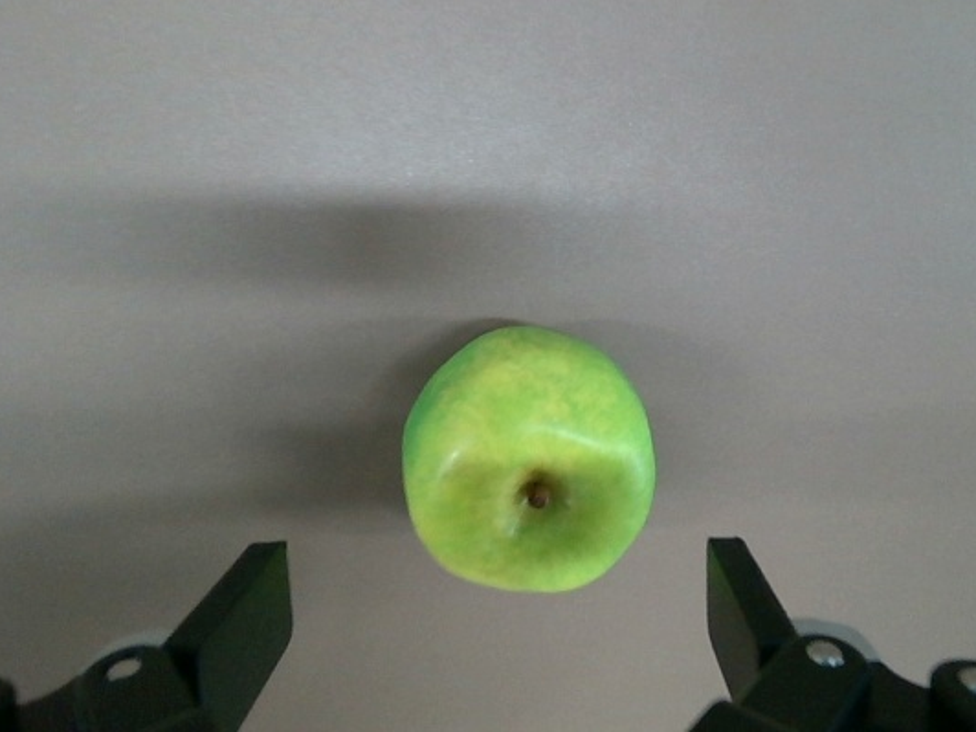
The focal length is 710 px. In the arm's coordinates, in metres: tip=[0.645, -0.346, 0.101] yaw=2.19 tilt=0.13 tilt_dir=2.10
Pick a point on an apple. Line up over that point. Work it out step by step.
Apple: at (527, 437)
Going straight down, the gripper lands at: (488, 485)
Offset right in the picture ~ 0.011 m
Offset up in the picture ~ 0.014 m
Picture right, in the arm's axes = (cos(yaw), sin(yaw)) = (cos(2.19), sin(2.19)) = (-0.580, 0.814)
Picture up, in the arm's axes = (-sin(yaw), cos(yaw)) = (-0.814, -0.580)
Move = offset right * picture right + offset up * picture up = 0.011 * (-0.580, 0.814) + 0.014 * (-0.814, -0.580) = (-0.018, 0.001) m
New position = tip + move = (0.645, -0.346) + (-0.018, 0.001) = (0.627, -0.345) m
Distance to move = sqrt((-0.018)**2 + 0.001**2) = 0.018 m
Lined up before moving (within 0.02 m)? 0.018 < 0.02, so yes
